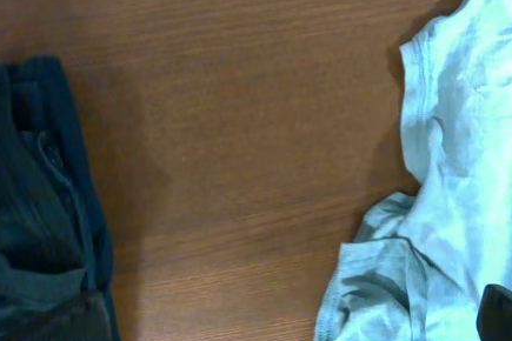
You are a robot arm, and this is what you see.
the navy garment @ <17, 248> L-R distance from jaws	left 0.171 metres
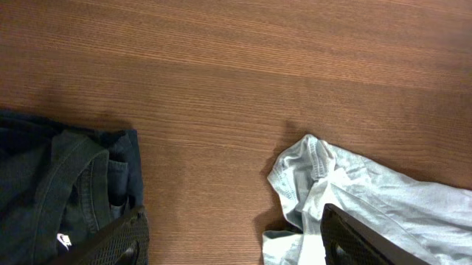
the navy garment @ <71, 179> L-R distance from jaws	left 0.143 metres
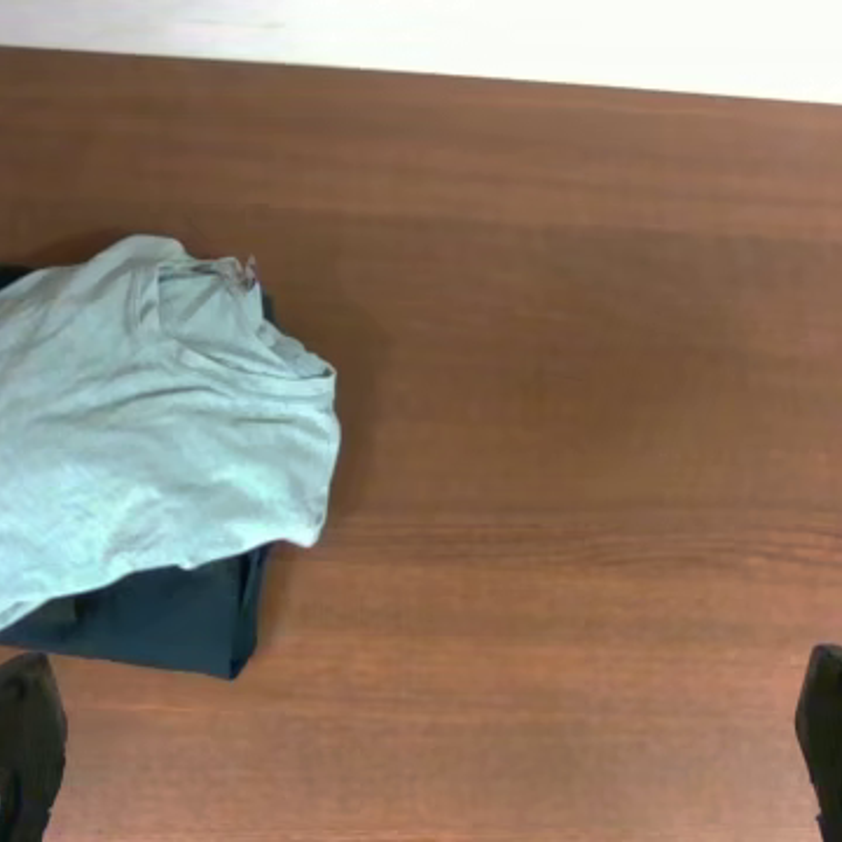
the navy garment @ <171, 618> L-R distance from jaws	left 0.156 metres
